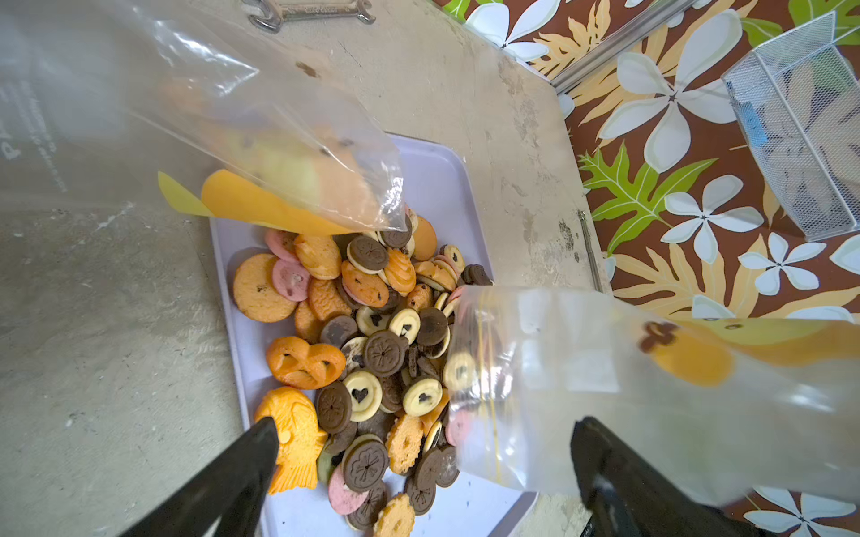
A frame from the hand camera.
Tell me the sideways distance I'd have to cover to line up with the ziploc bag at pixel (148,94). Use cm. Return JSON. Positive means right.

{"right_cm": -10.4}

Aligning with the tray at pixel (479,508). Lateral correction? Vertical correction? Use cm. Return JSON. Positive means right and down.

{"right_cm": 4.9, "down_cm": 23.3}

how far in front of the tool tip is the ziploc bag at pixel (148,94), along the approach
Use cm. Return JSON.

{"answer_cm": 6.4}

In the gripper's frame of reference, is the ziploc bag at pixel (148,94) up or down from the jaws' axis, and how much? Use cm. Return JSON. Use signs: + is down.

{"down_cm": -9.1}

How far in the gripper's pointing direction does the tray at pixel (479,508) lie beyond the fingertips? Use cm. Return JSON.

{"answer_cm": 9.5}

